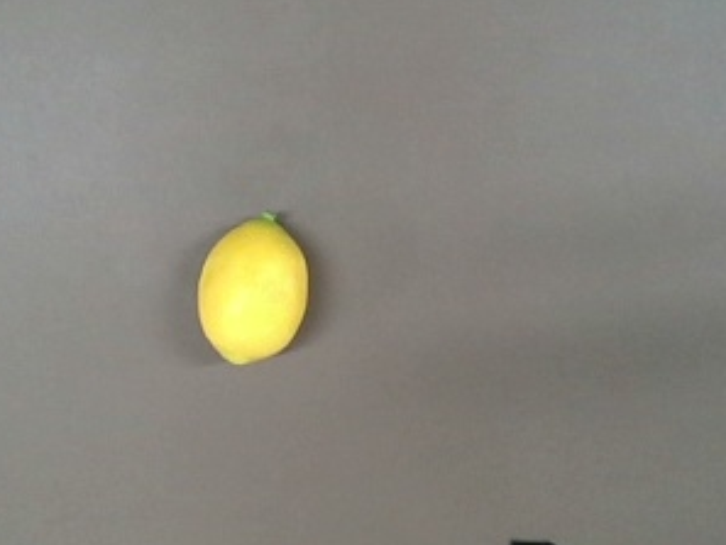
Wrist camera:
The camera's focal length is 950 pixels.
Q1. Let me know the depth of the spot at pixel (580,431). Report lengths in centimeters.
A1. about 63.7cm

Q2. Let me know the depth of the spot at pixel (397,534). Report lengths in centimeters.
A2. about 63.3cm

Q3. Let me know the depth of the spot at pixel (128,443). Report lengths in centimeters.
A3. about 61.5cm

